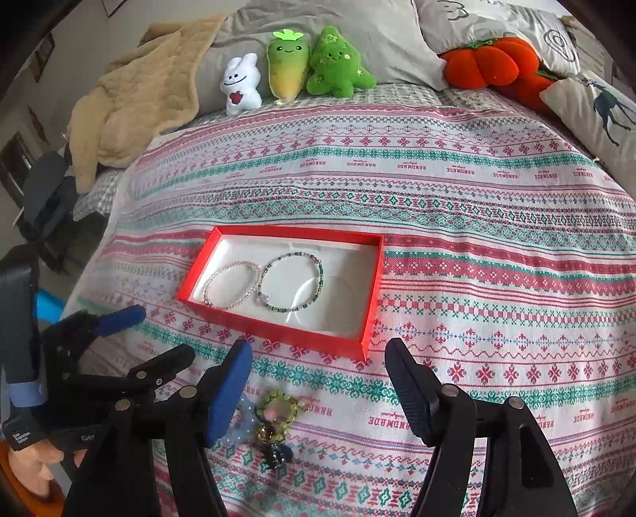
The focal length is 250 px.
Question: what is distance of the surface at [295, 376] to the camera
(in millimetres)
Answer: ~207 millimetres.

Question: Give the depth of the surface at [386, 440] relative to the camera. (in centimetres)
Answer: ~16.2 centimetres.

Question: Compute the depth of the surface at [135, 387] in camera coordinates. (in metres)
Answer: ~0.100 metres.

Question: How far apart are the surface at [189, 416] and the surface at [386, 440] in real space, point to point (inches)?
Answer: ~6.4 inches.

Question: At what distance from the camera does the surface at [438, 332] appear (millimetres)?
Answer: ~193 millimetres.

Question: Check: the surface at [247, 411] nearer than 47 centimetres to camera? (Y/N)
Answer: Y.

